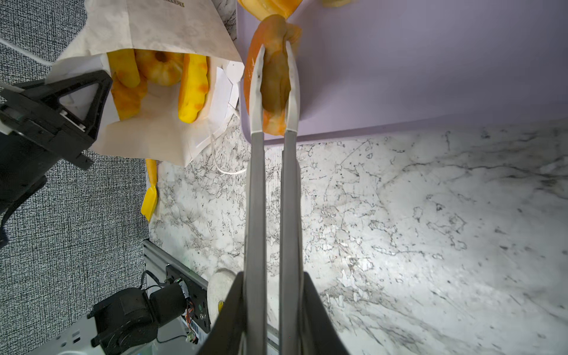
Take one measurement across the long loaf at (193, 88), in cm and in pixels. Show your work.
Actual size ~ 4.3 cm
Edges: (180, 87), (208, 90)
Size in the image = sqrt((208 - 180)**2 + (90 - 87)**2) = 28 px
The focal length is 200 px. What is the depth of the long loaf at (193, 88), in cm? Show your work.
Depth = focal length * actual size / size in the image = 200 * 4.3 / 28 = 30.7 cm
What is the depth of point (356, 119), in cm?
18.1
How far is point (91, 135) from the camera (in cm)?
24.0
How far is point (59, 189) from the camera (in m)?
0.518
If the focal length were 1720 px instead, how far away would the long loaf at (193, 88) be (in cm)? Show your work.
Depth = focal length * actual size / size in the image = 1720 * 4.3 / 28 = 264.1 cm
